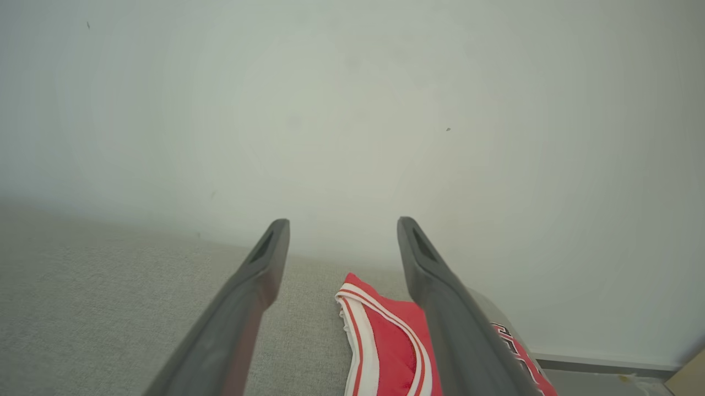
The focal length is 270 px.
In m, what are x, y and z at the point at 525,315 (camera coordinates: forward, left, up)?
(0.612, -0.393, -0.229)

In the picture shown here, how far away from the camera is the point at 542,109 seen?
0.431 m

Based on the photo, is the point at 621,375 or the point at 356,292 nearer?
the point at 356,292

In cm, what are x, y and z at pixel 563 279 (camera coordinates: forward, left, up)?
(56.9, -44.8, -13.6)

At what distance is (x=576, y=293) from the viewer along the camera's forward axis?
1.916 feet

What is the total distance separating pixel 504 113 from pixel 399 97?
0.569 ft

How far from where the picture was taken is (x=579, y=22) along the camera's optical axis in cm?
38.5

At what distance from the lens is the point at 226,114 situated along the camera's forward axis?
432 millimetres

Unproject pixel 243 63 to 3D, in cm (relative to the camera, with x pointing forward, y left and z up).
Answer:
(40.4, 16.9, 23.2)

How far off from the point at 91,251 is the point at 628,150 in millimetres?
810

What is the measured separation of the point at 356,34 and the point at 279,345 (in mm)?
420

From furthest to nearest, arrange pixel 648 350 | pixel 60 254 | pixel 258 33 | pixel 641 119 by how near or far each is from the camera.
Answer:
pixel 648 350, pixel 641 119, pixel 258 33, pixel 60 254

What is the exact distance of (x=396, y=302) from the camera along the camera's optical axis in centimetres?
31.1

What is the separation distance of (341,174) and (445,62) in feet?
0.775

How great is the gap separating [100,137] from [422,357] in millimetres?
595

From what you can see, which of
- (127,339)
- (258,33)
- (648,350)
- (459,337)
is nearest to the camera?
(459,337)

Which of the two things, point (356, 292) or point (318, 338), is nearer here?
point (318, 338)

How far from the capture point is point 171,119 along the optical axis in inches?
17.07

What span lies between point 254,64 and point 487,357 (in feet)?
1.545

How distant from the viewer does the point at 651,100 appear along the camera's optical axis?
0.422m

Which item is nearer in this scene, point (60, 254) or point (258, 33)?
point (60, 254)

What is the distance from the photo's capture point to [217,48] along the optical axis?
395 millimetres

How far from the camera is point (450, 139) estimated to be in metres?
0.451
